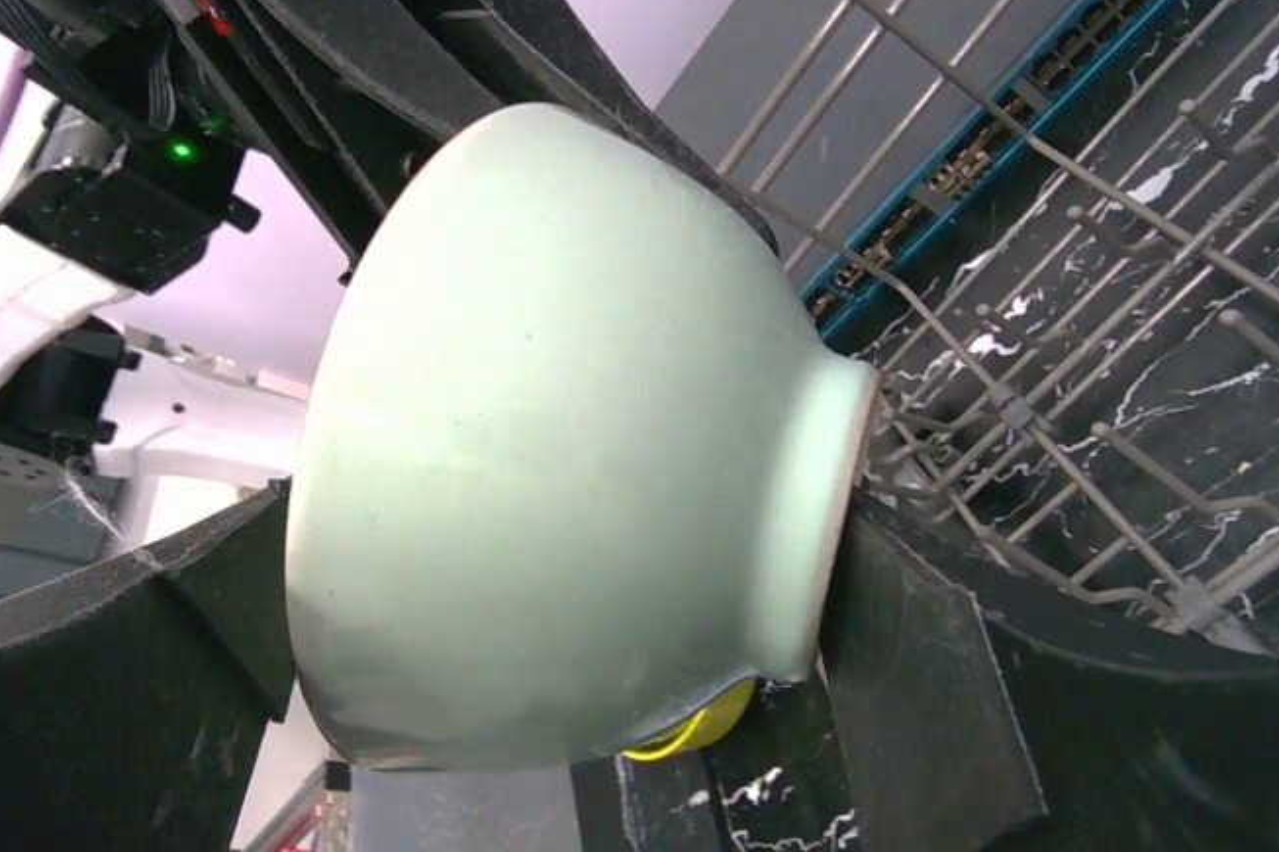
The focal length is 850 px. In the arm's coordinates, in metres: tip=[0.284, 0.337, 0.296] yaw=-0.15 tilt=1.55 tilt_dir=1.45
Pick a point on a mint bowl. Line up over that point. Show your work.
Mint bowl: at (557, 443)
Going straight down, the gripper lands at: (1240, 738)
Gap right in the image ≈ 0.035 m (as if seen from straight overhead; perspective puts the point's pixel left of the landing spot)
Gap up in the image ≈ -0.019 m (as if seen from straight overhead; perspective puts the point's pixel above the landing spot)
Image right, in the arm's axes = (cos(yaw), sin(yaw)) = (cos(-0.15), sin(-0.15)) = (0.989, -0.149)
Image up, in the arm's axes = (-sin(yaw), cos(yaw)) = (0.149, 0.989)
Move = gap right · image right + gap up · image up = 0.035 · (0.989, -0.149) + (-0.019) · (0.149, 0.989) = (0.032, -0.024) m
Target = tip + move = (0.284, 0.337) + (0.032, -0.024) = (0.316, 0.313) m
Distance to move = √(0.032² + (-0.024)²) = 0.040 m
Already lined up (within 0.02 m)? 0.040 ≥ 0.02, so no
